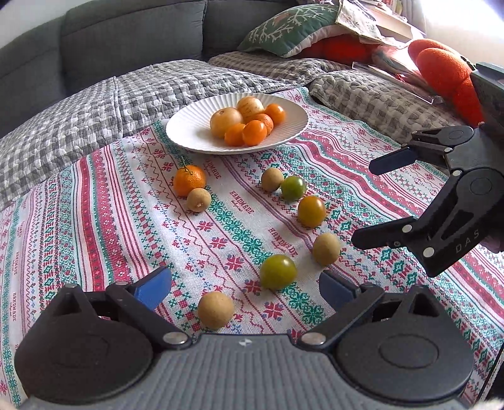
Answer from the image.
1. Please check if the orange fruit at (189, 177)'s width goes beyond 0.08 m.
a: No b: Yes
a: No
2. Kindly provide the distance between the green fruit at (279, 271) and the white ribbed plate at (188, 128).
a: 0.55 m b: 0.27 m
b: 0.27 m
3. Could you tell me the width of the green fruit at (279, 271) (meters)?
0.03 m
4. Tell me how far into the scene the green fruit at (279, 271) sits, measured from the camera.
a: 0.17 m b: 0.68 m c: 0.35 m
a: 0.17 m
